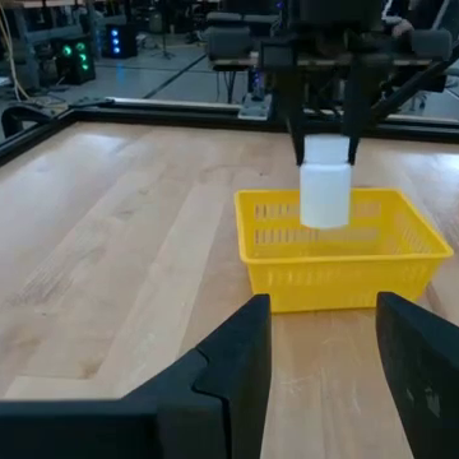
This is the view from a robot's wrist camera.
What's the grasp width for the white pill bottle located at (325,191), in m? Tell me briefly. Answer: The breadth of the white pill bottle located at (325,191) is about 0.040 m.
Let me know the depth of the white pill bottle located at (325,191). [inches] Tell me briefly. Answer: The camera is separated from the white pill bottle located at (325,191) by 12.7 in.
